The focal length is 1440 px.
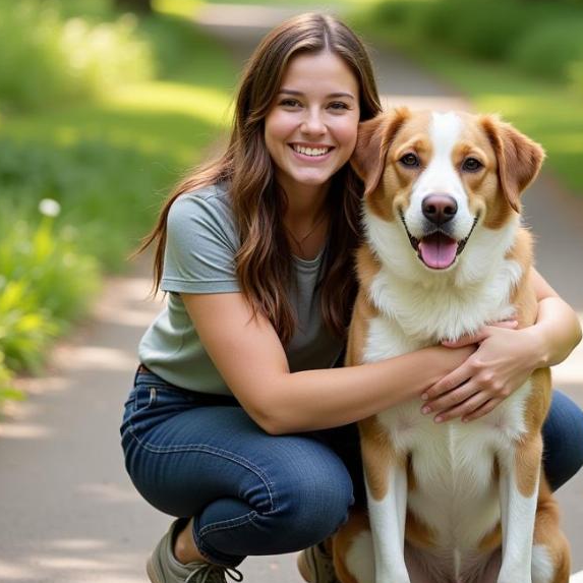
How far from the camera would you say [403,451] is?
13.5 ft

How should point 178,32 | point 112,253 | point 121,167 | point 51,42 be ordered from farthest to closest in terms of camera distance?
1. point 178,32
2. point 51,42
3. point 121,167
4. point 112,253

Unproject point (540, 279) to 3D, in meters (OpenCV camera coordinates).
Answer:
(0.81, -0.04, 4.66)

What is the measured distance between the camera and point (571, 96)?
2265 centimetres

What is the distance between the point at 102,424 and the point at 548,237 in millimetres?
5695

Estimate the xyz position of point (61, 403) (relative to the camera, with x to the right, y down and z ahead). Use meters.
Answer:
(-1.19, 0.58, 7.50)

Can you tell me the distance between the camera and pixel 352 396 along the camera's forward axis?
13.1 ft

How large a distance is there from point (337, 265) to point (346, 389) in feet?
1.75

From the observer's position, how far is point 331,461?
4.19m

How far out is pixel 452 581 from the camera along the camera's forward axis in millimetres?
4377

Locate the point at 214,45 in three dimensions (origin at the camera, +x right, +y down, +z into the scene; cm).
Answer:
(-174, -555, 3235)

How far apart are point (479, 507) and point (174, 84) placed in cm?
1990

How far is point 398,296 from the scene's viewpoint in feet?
13.4

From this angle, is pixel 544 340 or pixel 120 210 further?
pixel 120 210

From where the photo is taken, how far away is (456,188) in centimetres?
382

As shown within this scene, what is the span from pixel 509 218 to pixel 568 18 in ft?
78.5

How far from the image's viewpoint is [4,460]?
654cm

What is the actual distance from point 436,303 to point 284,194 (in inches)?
25.2

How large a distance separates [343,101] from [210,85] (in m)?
19.5

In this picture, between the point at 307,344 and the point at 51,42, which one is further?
the point at 51,42

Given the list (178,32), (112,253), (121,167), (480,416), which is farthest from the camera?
(178,32)

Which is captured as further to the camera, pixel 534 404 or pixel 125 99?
pixel 125 99

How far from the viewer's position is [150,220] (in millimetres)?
11798
